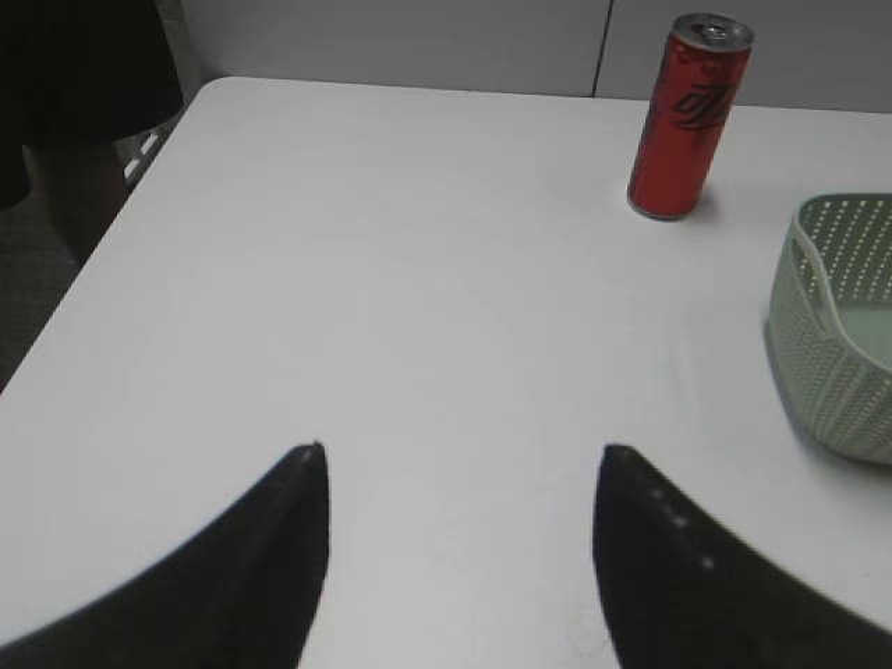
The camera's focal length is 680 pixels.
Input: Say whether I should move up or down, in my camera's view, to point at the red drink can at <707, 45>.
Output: up
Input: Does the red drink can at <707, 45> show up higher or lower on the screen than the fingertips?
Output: higher
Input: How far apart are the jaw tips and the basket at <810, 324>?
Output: around 317 mm
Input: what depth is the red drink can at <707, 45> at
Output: around 447 mm
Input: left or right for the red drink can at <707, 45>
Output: right
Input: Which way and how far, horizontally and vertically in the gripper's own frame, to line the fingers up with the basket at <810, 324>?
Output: right 191 mm, down 66 mm
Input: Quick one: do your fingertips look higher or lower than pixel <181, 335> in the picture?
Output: lower
